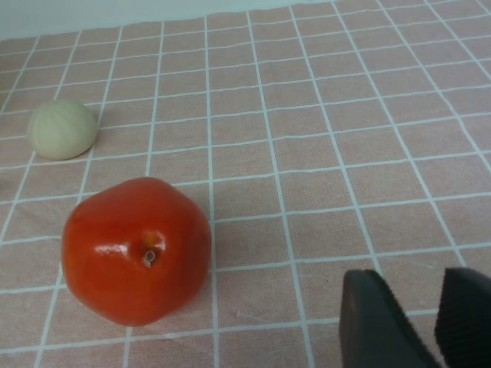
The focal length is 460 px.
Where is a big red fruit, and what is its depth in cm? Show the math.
Pixel: (135, 235)
Edges: (67, 283), (207, 221)
Span in the image = √((207 − 67)² + (283 − 221)²) = 153 px
Physical span ≈ 7.9 cm
Distance = focal length × physical span / span in the image = 460 × 7.9 / 153 = 23.8 cm
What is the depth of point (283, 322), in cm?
25.9
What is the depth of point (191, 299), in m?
0.248
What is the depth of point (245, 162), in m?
0.358
